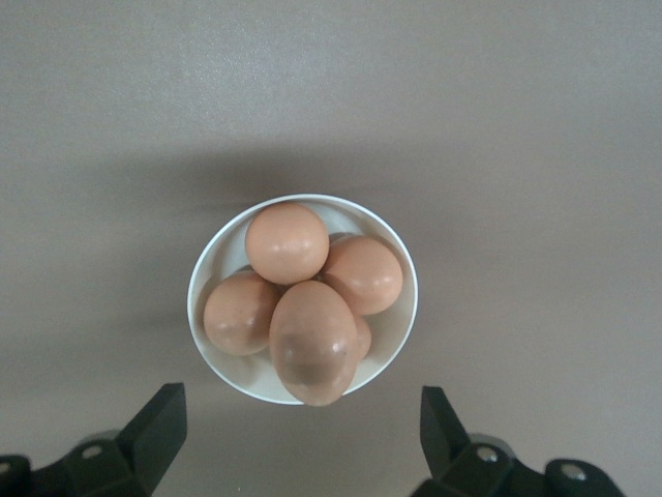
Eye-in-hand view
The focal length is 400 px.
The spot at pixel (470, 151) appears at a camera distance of twenty-four centimetres.
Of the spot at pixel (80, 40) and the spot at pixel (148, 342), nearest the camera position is the spot at pixel (80, 40).
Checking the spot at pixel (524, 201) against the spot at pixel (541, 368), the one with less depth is the spot at pixel (524, 201).
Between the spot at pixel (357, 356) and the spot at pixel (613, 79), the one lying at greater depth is the spot at pixel (613, 79).
